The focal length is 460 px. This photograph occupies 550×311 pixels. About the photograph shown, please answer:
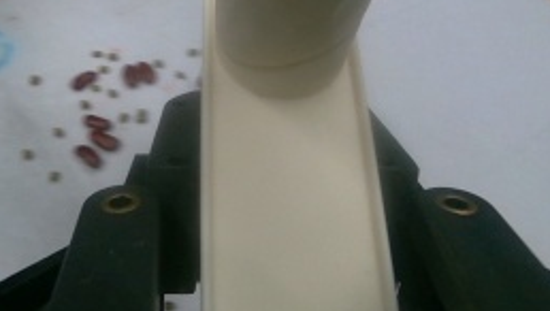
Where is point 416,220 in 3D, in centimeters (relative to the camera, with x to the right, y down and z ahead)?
(2.2, 1.0, 7.7)

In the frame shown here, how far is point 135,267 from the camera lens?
60 millimetres

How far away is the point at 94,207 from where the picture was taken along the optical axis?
0.071 meters

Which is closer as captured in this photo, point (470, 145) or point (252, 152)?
point (252, 152)

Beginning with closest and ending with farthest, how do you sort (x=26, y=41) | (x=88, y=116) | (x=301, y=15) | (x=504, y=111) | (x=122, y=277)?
1. (x=122, y=277)
2. (x=301, y=15)
3. (x=88, y=116)
4. (x=26, y=41)
5. (x=504, y=111)

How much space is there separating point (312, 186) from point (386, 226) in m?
0.014

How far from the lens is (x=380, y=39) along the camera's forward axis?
31.1 cm

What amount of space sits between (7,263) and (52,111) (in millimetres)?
84

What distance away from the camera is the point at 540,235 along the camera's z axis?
0.246 m

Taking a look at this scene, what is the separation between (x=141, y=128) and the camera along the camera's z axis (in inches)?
9.43

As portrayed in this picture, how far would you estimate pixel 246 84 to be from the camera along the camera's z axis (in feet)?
0.294

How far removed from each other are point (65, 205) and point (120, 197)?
15.5cm

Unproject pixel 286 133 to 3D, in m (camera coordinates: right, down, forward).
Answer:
(0.002, -0.004, 0.085)

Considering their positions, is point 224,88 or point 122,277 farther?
point 224,88

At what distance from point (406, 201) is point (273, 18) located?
38mm

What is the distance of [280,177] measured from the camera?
0.080 meters

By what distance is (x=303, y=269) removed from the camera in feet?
0.238

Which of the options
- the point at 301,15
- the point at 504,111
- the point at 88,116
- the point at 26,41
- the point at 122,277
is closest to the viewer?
the point at 122,277

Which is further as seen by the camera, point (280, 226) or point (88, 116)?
point (88, 116)

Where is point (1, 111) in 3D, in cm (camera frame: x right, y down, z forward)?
(-14.6, -2.3, 23.1)

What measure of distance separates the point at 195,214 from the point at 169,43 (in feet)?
0.724

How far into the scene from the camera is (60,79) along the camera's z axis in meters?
0.249

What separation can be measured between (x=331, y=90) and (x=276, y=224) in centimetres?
3.0
